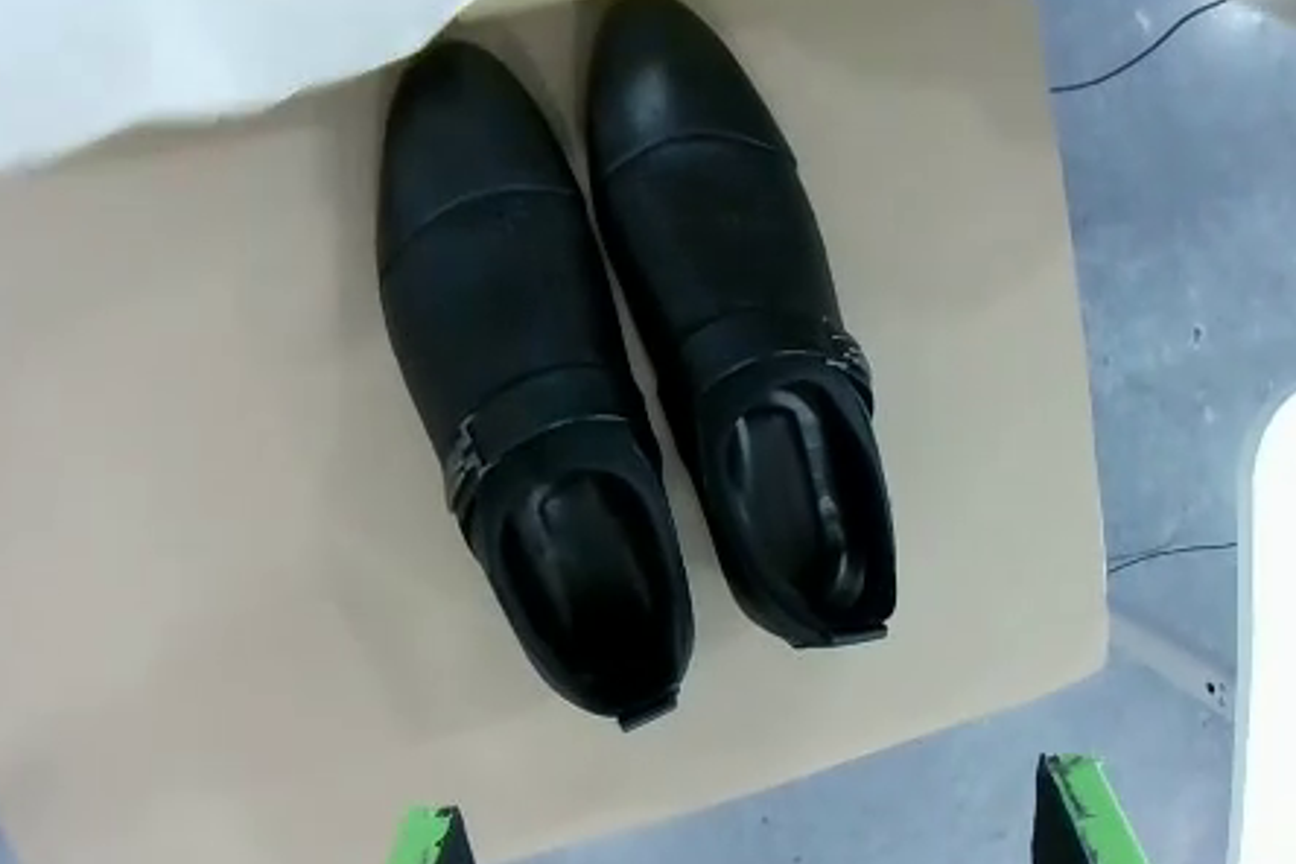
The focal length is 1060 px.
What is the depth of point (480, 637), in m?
0.465
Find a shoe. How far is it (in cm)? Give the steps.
Location: (497, 287)
Opposite edges: (422, 419), (627, 359)
Apparent size = sqrt((627 - 422)^2 + (419 - 359)^2) = 214 px
Real size ≈ 8.2 cm
Depth = focal length * real size / apparent size = 1060 * 8.2 / 214 = 40.6 cm
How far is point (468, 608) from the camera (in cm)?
46.0
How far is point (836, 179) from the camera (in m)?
0.460
